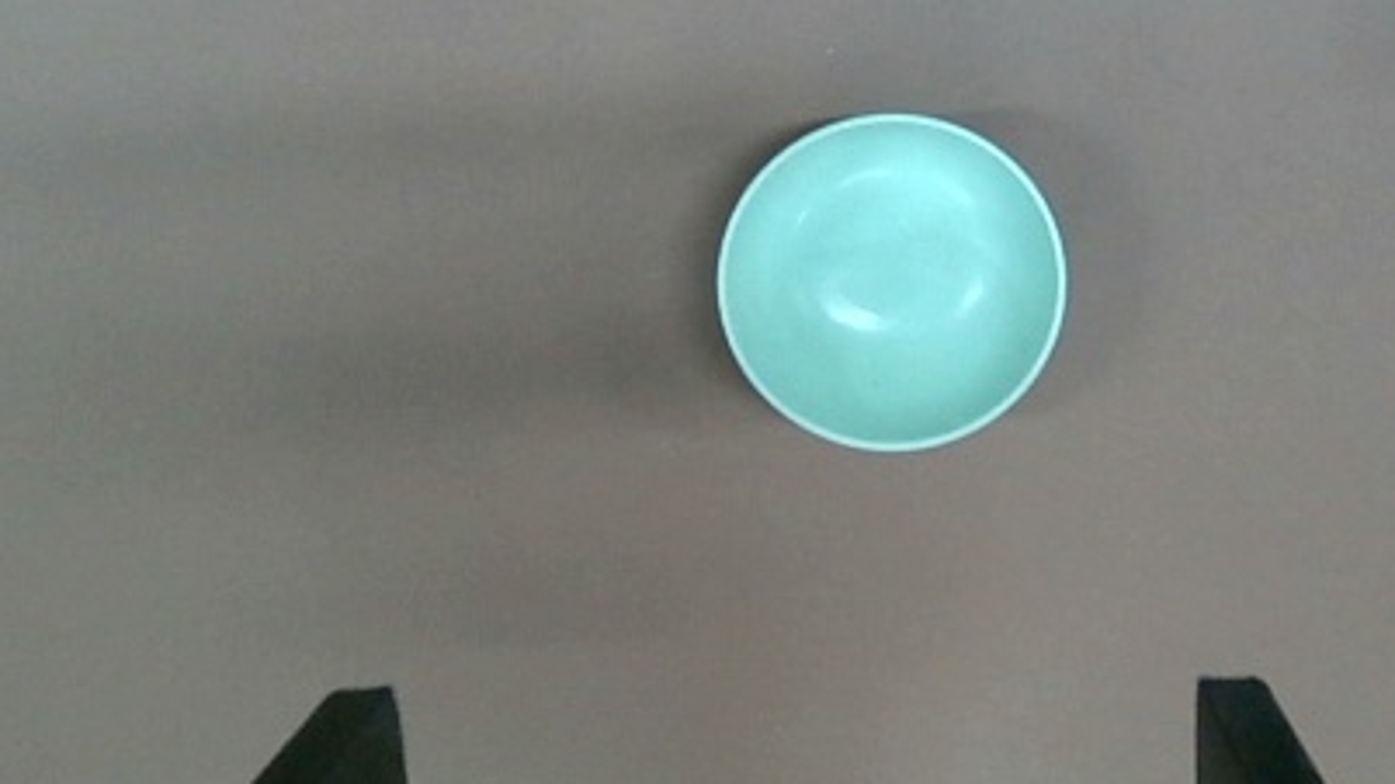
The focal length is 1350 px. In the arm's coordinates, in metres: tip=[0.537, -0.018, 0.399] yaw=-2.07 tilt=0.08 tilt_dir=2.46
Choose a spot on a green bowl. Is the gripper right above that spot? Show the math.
Green bowl: at (893, 261)
Where the gripper would land: (868, 171)
Error right in the image ≈ 0.010 m
Error up in the image ≈ -0.039 m
Image right, in the arm's axes = (cos(yaw), sin(yaw)) = (cos(-2.07), sin(-2.07)) = (-0.479, -0.878)
Image up, in the arm's axes = (-sin(yaw), cos(yaw)) = (0.878, -0.479)
Move = error right * image right + error up * image up = 0.010 * (-0.479, -0.878) + (-0.039) * (0.878, -0.479) = (-0.039, 0.010) m
Target = tip + move = (0.537, -0.018) + (-0.039, 0.010) = (0.498, -0.008) m
Distance to move = sqrt((-0.039)^2 + 0.010^2) = 0.040 m
Lined up (within 0.02 m)? 0.040 >= 0.02, so no
